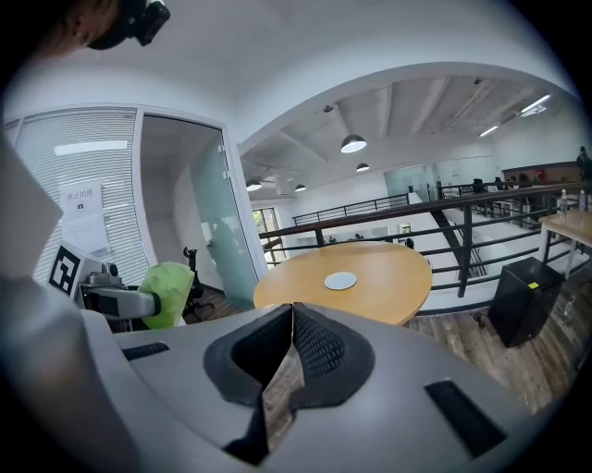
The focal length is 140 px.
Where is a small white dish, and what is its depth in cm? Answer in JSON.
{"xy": [339, 281], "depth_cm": 64.2}
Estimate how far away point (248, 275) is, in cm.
163.9
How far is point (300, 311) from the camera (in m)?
0.096
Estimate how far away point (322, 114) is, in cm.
316.4
